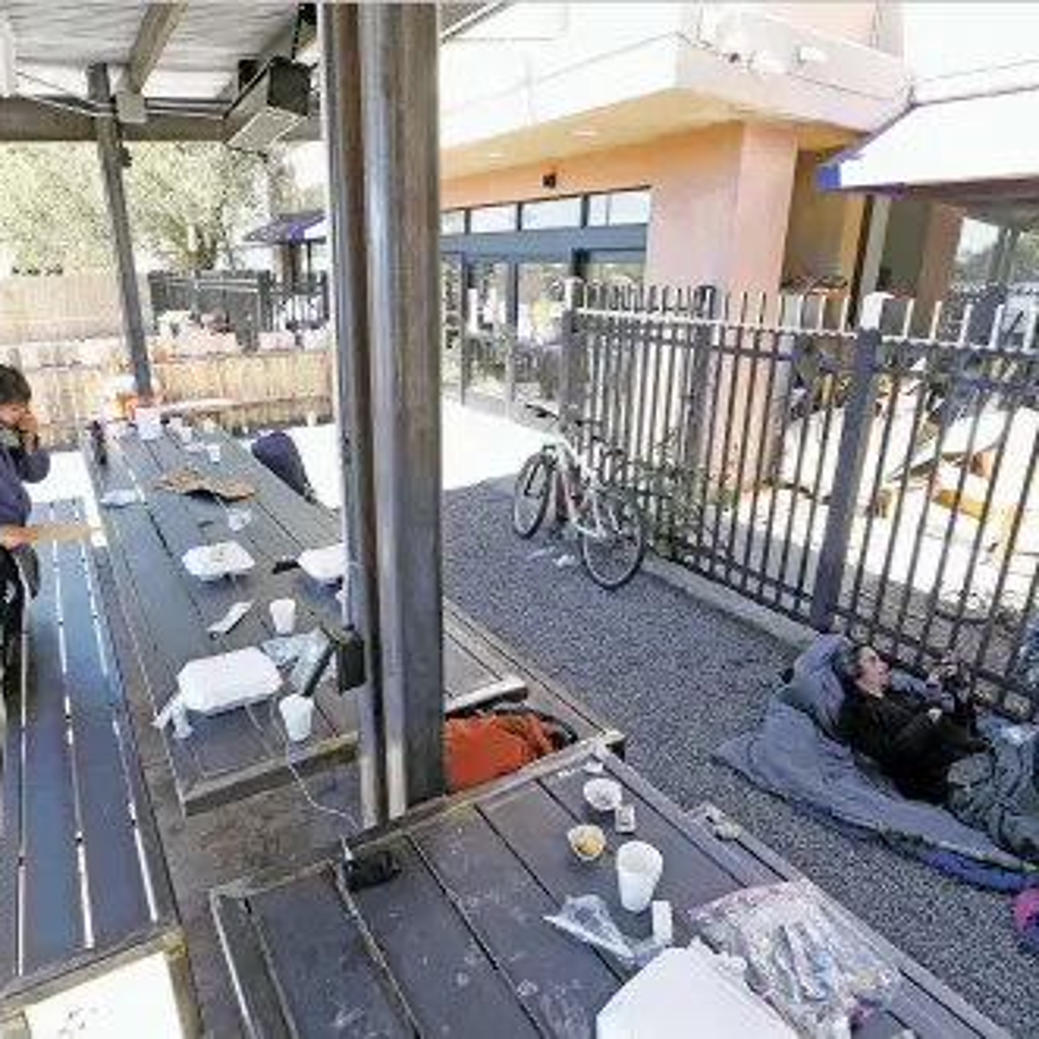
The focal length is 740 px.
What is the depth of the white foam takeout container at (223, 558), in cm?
323.4
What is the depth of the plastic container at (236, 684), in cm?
229.8
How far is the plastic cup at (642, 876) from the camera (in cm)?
159.4
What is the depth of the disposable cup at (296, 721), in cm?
215.6
